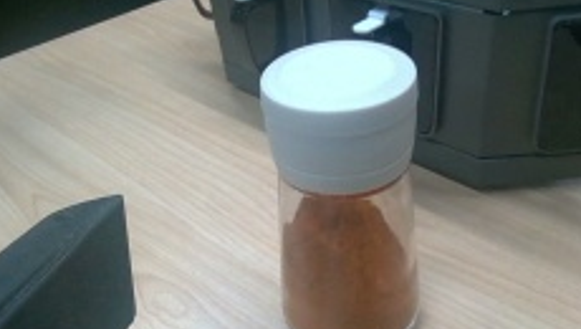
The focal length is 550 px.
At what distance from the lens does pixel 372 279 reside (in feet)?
0.76

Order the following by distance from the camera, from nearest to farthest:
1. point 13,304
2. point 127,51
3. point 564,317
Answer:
point 13,304
point 564,317
point 127,51

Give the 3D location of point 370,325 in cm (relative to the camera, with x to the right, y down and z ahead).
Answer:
(3.6, 7.2, 24.4)

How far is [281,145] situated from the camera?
0.20m

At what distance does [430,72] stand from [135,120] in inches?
10.82

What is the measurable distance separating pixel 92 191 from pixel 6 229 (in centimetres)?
6.1

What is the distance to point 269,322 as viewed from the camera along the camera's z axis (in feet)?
0.95

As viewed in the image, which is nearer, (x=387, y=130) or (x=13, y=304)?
(x=13, y=304)

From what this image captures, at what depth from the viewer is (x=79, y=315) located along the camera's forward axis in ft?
0.26

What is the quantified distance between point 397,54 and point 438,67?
0.12 m

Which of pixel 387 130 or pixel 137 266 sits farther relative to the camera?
pixel 137 266

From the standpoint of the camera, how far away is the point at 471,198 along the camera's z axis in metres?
0.35

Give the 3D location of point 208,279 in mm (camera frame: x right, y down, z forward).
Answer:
(-47, 67, 322)

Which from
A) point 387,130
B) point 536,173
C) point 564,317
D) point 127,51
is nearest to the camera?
point 387,130

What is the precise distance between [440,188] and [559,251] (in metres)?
0.09

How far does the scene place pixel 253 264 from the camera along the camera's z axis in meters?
0.33

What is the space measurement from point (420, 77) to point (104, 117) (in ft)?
0.98

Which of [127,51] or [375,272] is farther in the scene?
[127,51]

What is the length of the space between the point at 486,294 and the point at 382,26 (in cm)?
16.4

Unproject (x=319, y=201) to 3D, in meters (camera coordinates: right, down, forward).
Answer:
(0.012, 0.014, 0.214)

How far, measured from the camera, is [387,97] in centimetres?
18.7

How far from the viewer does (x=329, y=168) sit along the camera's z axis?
20.0 cm

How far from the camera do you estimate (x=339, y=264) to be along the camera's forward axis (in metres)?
0.23
